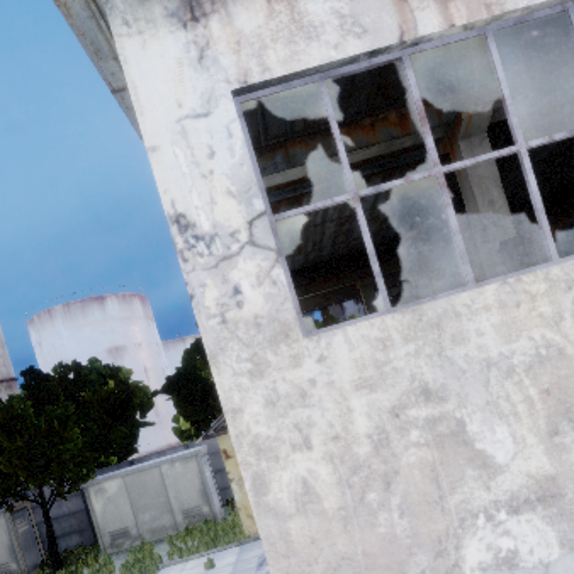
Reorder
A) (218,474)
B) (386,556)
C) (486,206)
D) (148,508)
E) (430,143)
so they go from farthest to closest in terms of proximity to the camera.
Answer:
(218,474), (148,508), (486,206), (430,143), (386,556)

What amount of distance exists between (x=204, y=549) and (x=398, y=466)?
15.9 m

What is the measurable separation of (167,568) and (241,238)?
16790mm

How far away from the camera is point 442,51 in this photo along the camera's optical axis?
10667mm

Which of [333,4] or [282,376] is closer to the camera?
[282,376]

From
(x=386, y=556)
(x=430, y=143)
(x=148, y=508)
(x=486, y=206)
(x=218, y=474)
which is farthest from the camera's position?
(x=218, y=474)

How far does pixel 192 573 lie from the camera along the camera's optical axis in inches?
655

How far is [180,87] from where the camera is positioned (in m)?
6.02

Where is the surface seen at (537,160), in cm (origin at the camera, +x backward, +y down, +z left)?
(-1939, -411, -859)

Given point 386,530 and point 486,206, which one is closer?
point 386,530

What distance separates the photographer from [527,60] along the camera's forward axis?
39.3 ft

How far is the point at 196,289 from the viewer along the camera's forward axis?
563cm

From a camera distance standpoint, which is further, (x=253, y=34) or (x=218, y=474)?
(x=218, y=474)

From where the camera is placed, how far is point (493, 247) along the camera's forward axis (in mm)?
8641

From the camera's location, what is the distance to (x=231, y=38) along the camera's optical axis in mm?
6114

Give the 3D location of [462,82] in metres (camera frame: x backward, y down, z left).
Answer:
(-12.14, -4.09, -3.68)

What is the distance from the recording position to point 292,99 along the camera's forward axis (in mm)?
10732

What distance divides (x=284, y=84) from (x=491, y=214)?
423cm

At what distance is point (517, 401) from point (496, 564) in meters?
1.67

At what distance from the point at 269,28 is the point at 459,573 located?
232 inches

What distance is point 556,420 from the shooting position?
532 centimetres

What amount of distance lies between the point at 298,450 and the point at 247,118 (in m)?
7.35

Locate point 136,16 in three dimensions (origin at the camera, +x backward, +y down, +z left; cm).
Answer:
(-617, -266, 151)
